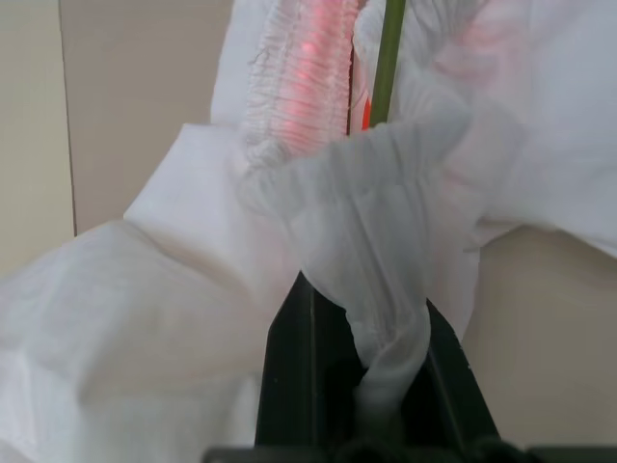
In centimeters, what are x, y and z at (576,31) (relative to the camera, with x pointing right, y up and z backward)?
(8.7, 6.5, -12.3)

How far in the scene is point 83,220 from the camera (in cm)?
20.7

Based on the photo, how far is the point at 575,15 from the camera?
12.2cm

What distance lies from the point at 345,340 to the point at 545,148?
110 mm

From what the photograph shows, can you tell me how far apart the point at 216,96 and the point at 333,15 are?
0.068m

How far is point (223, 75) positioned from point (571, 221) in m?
0.141

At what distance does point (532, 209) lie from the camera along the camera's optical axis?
0.127 metres

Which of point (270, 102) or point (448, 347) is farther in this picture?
point (270, 102)

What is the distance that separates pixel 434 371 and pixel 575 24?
12.9 centimetres

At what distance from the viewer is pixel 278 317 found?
0.061 meters

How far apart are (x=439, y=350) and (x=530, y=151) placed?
100 millimetres

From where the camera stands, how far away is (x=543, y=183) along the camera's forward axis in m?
0.128

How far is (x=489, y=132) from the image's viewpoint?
12.5cm

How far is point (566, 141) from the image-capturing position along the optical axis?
126mm

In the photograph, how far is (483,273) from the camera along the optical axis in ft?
0.412

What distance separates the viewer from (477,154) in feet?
0.403

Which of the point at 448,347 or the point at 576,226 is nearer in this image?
the point at 448,347

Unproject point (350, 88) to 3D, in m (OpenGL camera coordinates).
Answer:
(0.011, 0.039, -0.104)

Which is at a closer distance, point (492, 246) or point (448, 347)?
point (448, 347)

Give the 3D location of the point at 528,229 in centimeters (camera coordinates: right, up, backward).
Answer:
(7.6, 0.1, -13.2)
